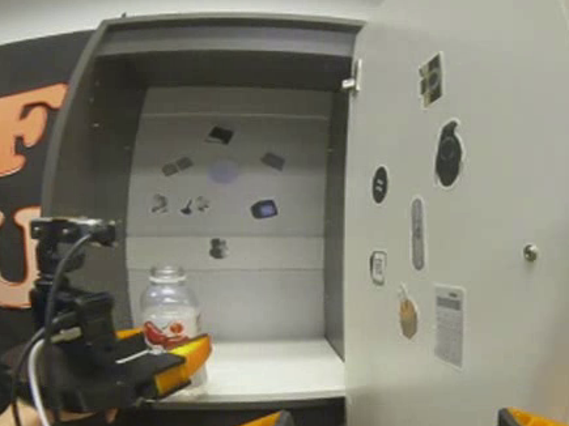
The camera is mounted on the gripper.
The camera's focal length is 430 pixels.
**From where the camera sits, does pixel [521, 5] lie nearer than pixel [189, 280]? (yes/no)**
Yes.

**Tell me the distance from the camera to pixel [204, 190]. Report lengths in m.**
0.877 m, roughly.

**what is distance of pixel [448, 175] to the camera
Report lengths in m.**
0.263 m or so.

**For pixel [152, 20] and pixel [287, 173], whose distance to the camera is larger?**
The farther one is pixel [287, 173].

**Work out how far pixel [395, 149] is from the camera's viewpoint. Report lengths in m.**
0.372 m or so.

